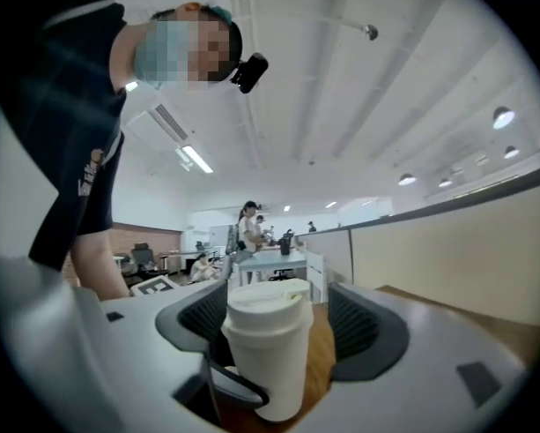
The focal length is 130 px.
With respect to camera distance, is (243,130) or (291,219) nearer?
(243,130)

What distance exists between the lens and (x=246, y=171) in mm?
4467

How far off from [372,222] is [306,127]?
3.284m

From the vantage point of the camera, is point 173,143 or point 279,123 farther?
point 279,123

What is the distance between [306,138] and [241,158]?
1986mm

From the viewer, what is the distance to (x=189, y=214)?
468.5 cm

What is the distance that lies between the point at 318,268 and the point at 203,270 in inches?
120.74

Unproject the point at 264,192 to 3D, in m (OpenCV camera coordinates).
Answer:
(-0.176, -0.783, 4.330)

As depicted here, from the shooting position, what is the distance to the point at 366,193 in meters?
3.759

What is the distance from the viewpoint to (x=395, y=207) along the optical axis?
137.11 inches

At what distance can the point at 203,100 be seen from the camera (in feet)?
6.192

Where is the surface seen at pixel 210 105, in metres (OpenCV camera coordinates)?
(-1.175, -2.135, 2.016)

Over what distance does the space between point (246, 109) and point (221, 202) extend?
3.060m

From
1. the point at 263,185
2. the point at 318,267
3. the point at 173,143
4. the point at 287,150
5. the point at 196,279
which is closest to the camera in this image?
the point at 318,267

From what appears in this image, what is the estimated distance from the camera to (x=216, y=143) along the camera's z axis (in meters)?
3.095

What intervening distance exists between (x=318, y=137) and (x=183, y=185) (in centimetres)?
471.4

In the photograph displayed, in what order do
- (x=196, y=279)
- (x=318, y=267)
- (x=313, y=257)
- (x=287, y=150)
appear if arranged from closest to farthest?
1. (x=318, y=267)
2. (x=313, y=257)
3. (x=196, y=279)
4. (x=287, y=150)

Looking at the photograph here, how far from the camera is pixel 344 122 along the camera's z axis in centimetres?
268.7

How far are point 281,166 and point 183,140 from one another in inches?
119.50

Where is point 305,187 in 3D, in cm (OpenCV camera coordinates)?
(112.8, -93.8, 412.4)

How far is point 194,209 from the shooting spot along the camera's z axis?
179.81 inches

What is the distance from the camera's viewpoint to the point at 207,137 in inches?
110.83
